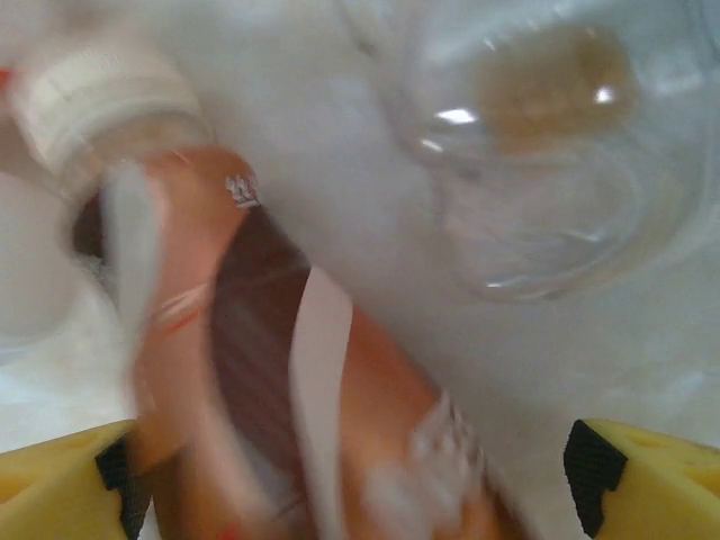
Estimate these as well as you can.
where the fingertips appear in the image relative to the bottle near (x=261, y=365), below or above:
Below.
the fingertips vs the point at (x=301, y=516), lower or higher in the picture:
Higher.
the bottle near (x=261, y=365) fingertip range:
4 centimetres.
